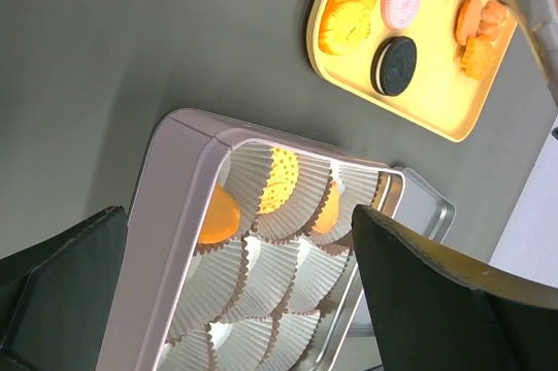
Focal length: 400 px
Would you say the claw sits to the right of the black cookie at pixel (393, 64)? Reply YES or NO.
NO
The yellow tray at pixel (444, 101) is the goal: which vertical direction on screen gets the orange cookie at pixel (471, 7) there?
down
Name the horizontal direction in the image that the orange cookie at pixel (471, 7) should be moved to align with the gripper.
left
Is the gripper to the left or right of the yellow tray at pixel (444, 101) in the image?
left
For the orange cookie at pixel (471, 7) to reach the black cookie at pixel (393, 64), which vertical direction in the image does it need to move?
down
Would the fingertips go beyond being level with the orange cookie at pixel (471, 7) if the gripper moved 500 mm the way it points? Reply YES or NO.
YES
